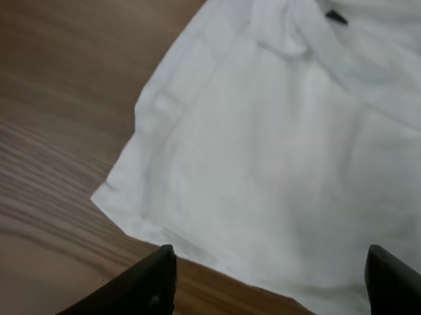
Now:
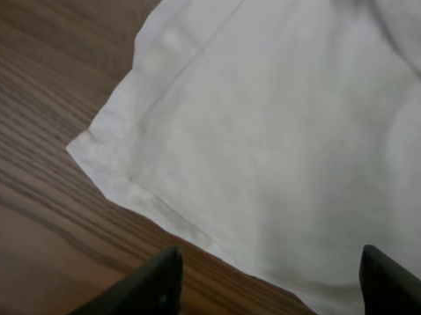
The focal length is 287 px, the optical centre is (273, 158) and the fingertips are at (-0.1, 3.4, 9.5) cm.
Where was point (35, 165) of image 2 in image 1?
[68, 214]
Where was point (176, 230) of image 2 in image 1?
[185, 254]
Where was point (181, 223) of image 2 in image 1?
[189, 247]
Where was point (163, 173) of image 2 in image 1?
[169, 209]
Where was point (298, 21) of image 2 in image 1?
[262, 77]
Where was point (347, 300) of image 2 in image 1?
[340, 298]
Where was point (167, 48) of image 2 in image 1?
[160, 112]
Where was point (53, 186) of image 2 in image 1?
[84, 229]
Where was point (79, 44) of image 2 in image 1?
[92, 116]
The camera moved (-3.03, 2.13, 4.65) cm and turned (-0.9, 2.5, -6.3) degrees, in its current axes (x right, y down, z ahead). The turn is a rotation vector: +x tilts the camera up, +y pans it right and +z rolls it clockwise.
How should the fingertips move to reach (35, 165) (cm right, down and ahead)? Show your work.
Match in image 1: (68, 214)
Lens distortion: small
Corrected for the turn = (68, 214) rotated by (0.9, -2.5, 6.3) degrees = (44, 187)
Disparity in y = 187 - 165 = 22 px
Pixels from centre = 187 - 158 = 29 px
Depth = (focal length * move down - pixels from centre * move ahead) / disparity = (287 * 2.13 - 29 * 4.65) / 22 = (611.31 - 134.85) / 22 = 476.46 / 22 = 21.7 cm
Right of the camera ~ -18.3 cm
Down from the camera ~ 0.6 cm
Offset = (right, down, depth) - fingertips = (-18.3, 0.6, 21.7) - (-0.1, 3.4, 9.5) = (-18.2, -2.8, 12.2) cm
If I closed now, would that point be between the fingertips? no
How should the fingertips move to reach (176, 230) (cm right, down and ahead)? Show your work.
Match in image 1: (185, 254)
Lens distortion: small
Corrected for the turn = (185, 254) rotated by (0.9, -2.5, 6.3) degrees = (162, 239)
Disparity in x = 162 - 176 = -14 px
Pixels from centre = 162 - 273 = -111 px
Depth = (focal length * move right - pixels from centre * move ahead) / disparity = (287 * (-3.03) - (-111) * 4.65) / (-14) = (-869.61 - (-516.15)) / (-14) = -353.46 / (-14) = 25.2 cm
Right of the camera = (x - centre x) * depth / focal length = (176 - 273) * 25.2 / 287 = -8.5 cm
Down from the camera = (y - centre y) * depth / focal length = (230 - 158) * 25.2 / 287 = 6.3 cm
Offset = (right, down, depth) - fingertips = (-8.5, 6.3, 25.2) - (-0.1, 3.4, 9.5) = (-8.4, 2.9, 15.7) cm
If I closed now, would that point be between the fingertips? no
